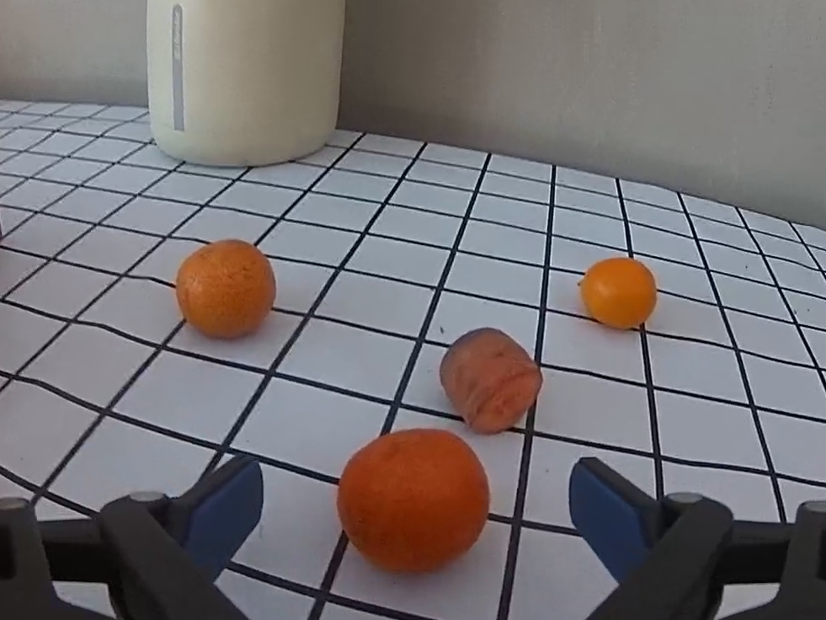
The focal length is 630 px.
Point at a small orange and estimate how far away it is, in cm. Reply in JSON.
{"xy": [618, 292], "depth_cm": 25.7}
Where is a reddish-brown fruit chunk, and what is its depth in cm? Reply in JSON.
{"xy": [492, 379], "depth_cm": 19.8}
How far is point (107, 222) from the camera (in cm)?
31.0
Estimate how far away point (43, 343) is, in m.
0.222
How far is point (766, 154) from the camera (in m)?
0.423
